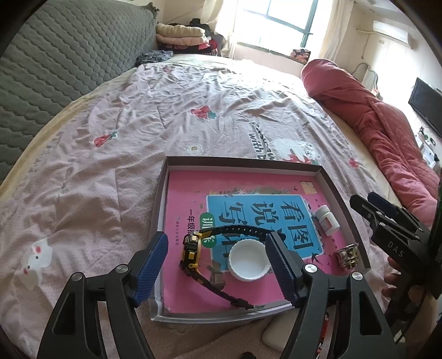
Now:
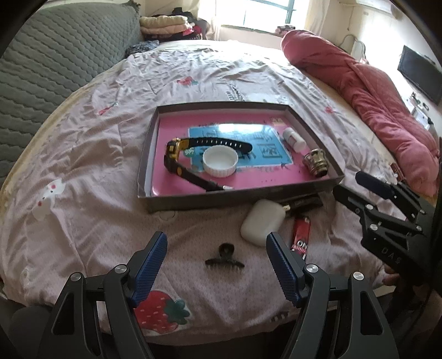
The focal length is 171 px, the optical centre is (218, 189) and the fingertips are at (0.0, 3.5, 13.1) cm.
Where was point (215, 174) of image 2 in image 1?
[241, 280]
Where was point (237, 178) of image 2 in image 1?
[265, 281]
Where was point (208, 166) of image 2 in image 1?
[234, 270]
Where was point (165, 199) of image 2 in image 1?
[182, 320]
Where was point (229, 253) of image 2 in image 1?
out of view
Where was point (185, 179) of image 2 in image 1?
[205, 287]
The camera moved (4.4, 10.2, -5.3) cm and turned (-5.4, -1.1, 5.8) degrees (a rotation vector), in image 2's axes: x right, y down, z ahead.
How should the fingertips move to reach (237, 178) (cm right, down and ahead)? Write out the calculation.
Same point in image 1: (265, 281)
Lens distortion: too large to triangulate
Depth by eye ≈ 23.9 cm
Right of the camera = (x - centre x) * depth / focal length = (237 - 218) * 23.9 / 171 = 2.7 cm
Down from the camera = (y - centre y) * depth / focal length = (178 - 189) * 23.9 / 171 = -1.5 cm
From the fingertips = (right, down, depth) - fingertips = (2.7, -1.5, 23.9) - (0.0, 3.5, 13.1) = (2.7, -5.0, 10.8) cm
Would closing now pinch that exact spot? no
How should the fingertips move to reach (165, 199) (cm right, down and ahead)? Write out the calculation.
Same point in image 1: (182, 320)
Lens distortion: too large to triangulate
Depth by eye ≈ 18.5 cm
Right of the camera ≈ -5.9 cm
Down from the camera ≈ 1.1 cm
From the fingertips = (right, down, depth) - fingertips = (-5.9, 1.1, 18.5) - (0.0, 3.5, 13.1) = (-5.9, -2.4, 5.4) cm
Would closing now pinch that exact spot? no
